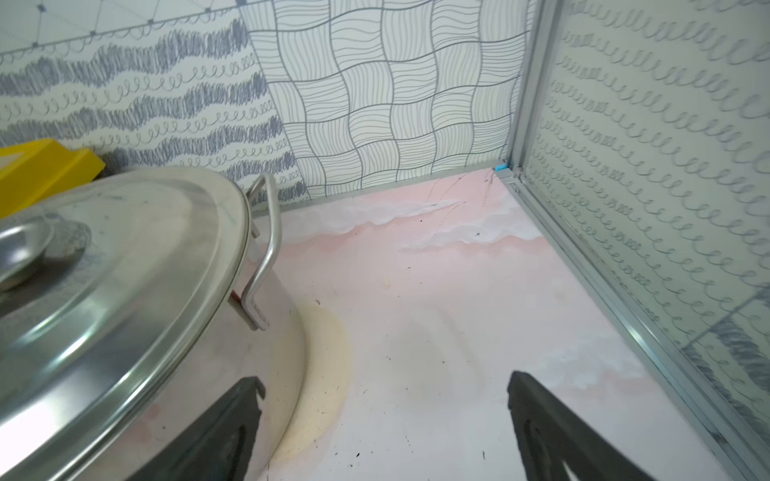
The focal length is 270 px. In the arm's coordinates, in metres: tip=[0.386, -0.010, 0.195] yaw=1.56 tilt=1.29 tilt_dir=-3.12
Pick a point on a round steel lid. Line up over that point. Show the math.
Round steel lid: pixel (126, 287)
Spot straight below the gripper: (409, 479)
Error right in the image ~ -0.145 m
Error up in the image ~ 0.054 m
Image right, in the arm's axes = (cos(yaw), sin(yaw)) = (cos(1.56), sin(1.56)) = (0.011, 1.000)
Image up, in the arm's axes = (-sin(yaw), cos(yaw)) = (-1.000, 0.011)
Move = error right * image right + error up * image up = -0.145 * (0.011, 1.000) + 0.054 * (-1.000, 0.011) = (-0.056, -0.144) m
Goal = tip + move = (0.386, -0.010) + (-0.056, -0.144) = (0.330, -0.154) m
Distance to move = sqrt((-0.056)**2 + (-0.144)**2) = 0.155 m
Lined up to begin with (within 0.02 m)? 0.155 >= 0.02, so no
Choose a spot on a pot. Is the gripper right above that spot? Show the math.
Pot: pixel (153, 334)
Spot straight below the gripper: (409, 479)
Error right in the image ~ -0.118 m
Error up in the image ~ 0.032 m
Image right, in the arm's axes = (cos(yaw), sin(yaw)) = (cos(1.56), sin(1.56)) = (0.011, 1.000)
Image up, in the arm's axes = (-sin(yaw), cos(yaw)) = (-1.000, 0.011)
Move = error right * image right + error up * image up = -0.118 * (0.011, 1.000) + 0.032 * (-1.000, 0.011) = (-0.033, -0.118) m
Goal = tip + move = (0.386, -0.010) + (-0.033, -0.118) = (0.353, -0.128) m
Distance to move = sqrt((-0.033)**2 + (-0.118)**2) = 0.123 m
Lined up (within 0.02 m)? 0.123 >= 0.02, so no
